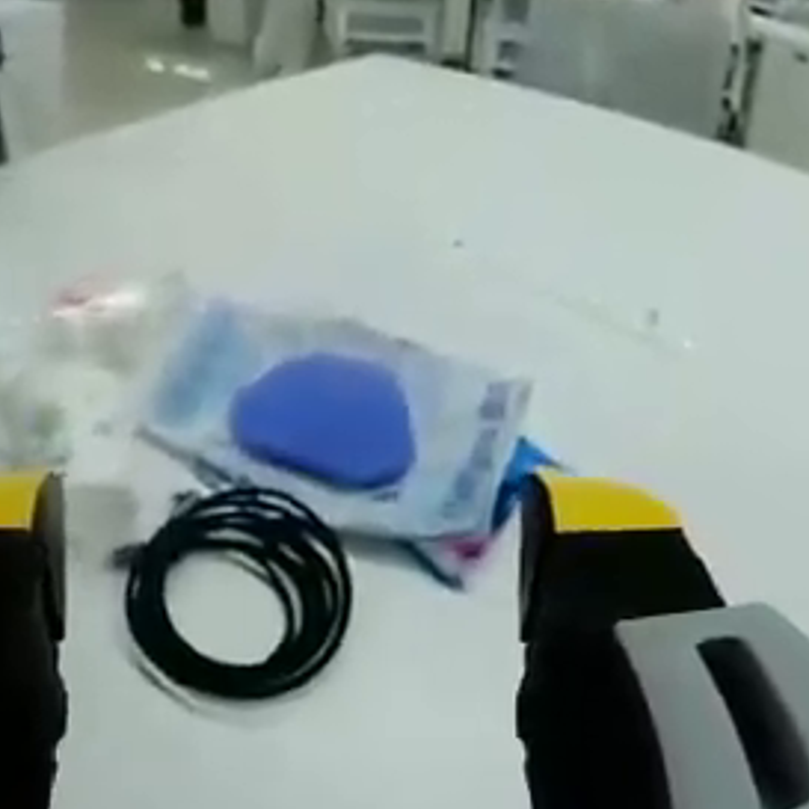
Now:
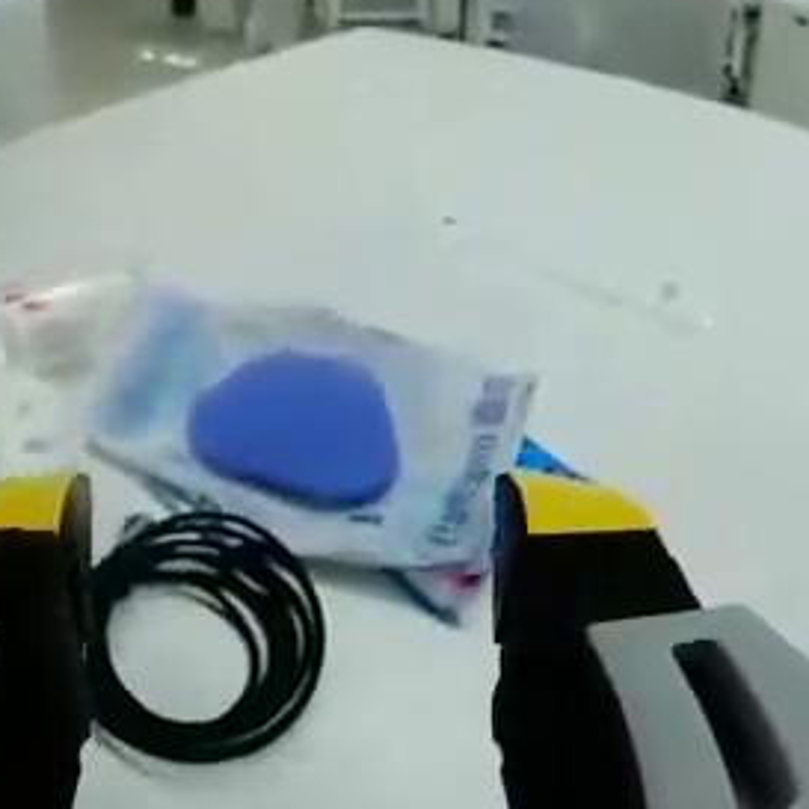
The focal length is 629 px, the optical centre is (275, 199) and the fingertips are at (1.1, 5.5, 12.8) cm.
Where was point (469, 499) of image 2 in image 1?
[474, 482]
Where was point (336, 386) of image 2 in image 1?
[361, 386]
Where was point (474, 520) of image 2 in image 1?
[478, 500]
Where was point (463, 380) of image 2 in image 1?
[471, 384]
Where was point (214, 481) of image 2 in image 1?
[252, 464]
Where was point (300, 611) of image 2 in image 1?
[329, 575]
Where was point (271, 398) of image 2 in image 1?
[305, 394]
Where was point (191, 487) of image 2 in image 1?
[232, 469]
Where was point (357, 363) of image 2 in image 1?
[381, 366]
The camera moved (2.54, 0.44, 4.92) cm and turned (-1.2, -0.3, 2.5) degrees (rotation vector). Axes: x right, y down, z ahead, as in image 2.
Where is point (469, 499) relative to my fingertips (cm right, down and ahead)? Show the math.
Same point in image 1: (474, 482)
Lens distortion: noticeable, but triangulation still works here
Without the rotation = (474, 482) rotated by (1.2, 0.3, -2.5) degrees = (488, 458)
Parallax in y = 458 - 499 = -41 px
Pixels from centre = 458 - 199 = 259 px
Depth = (focal length * move down - pixels from centre * move ahead) / parallax = (629 * 0.44 - 259 * 4.92) / (-41) = (276.76 - 1274.28) / (-41) = -997.52 / (-41) = 24.3 cm
Right of the camera ~ 8.5 cm
Down from the camera ~ 13.2 cm
From the fingertips = (right, down, depth) - fingertips = (8.5, 13.2, 24.3) - (1.1, 5.5, 12.8) = (7.4, 7.7, 11.5) cm
If I closed now, would that point be between the fingertips? no
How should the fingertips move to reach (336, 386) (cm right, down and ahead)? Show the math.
Same point in image 1: (361, 386)
Lens distortion: small
Without the rotation = (361, 386) rotated by (1.2, 0.3, -2.5) degrees = (372, 368)
Parallax in x = 372 - 336 = 36 px
Pixels from centre = 372 - 275 = 97 px
Depth = (focal length * move right - pixels from centre * move ahead) / parallax = (629 * 2.54 - 97 * 4.92) / 36 = (1597.66 - 477.24) / 36 = 1120.42 / 36 = 31.1 cm
Right of the camera ~ 3.1 cm
Down from the camera ~ 9.6 cm
From the fingertips = (right, down, depth) - fingertips = (3.1, 9.6, 31.1) - (1.1, 5.5, 12.8) = (2.0, 4.1, 18.3) cm
If I closed now, would that point be between the fingertips? no
